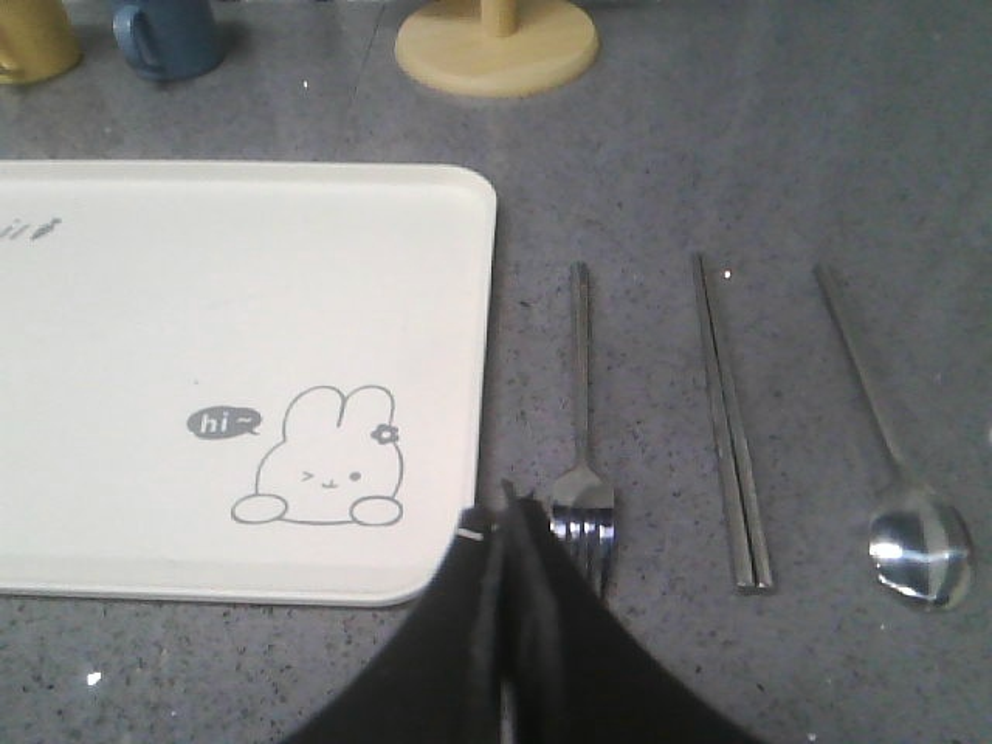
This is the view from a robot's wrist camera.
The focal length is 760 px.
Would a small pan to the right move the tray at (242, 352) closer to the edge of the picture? Yes
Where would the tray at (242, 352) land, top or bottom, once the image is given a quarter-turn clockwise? Top
